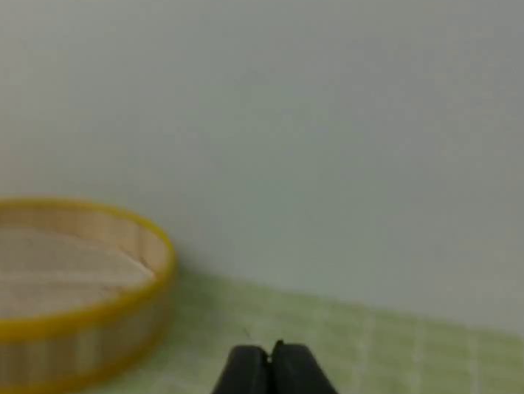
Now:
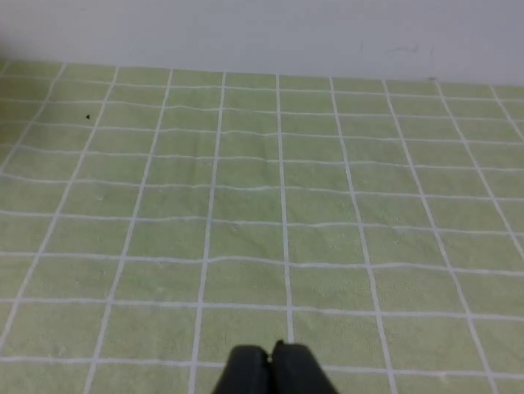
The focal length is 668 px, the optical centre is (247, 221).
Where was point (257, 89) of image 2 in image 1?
[399, 329]
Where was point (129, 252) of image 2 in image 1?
out of view
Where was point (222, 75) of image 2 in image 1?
[369, 310]
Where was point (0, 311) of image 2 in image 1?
out of view
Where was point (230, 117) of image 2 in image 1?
[371, 355]
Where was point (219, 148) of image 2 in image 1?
[357, 387]
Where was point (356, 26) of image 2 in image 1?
[501, 287]
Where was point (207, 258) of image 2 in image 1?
out of view
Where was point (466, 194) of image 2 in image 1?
out of view
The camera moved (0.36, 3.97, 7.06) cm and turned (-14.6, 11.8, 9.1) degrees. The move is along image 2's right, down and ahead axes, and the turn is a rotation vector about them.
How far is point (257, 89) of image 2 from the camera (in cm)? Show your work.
In image 1: (399, 329)
Lens distortion: small
With the camera's turn undone = (399, 329) rotated by (14.6, -11.8, -9.1) degrees = (260, 143)
Parallax in y = 143 − 89 = 54 px
Pixels from centre = 143 − 221 = -78 px
Depth = (focal length × move down − pixels from centre × move ahead) ÷ parallax = (668 × 3.97 − (-78) × 7.06) ÷ 54 = (2651.96 − (-550.68)) ÷ 54 = 3202.64 ÷ 54 = 59.3 cm
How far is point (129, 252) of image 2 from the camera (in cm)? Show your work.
In image 1: out of view, so can't triangulate
Depth by eye ≈ 39.2 cm
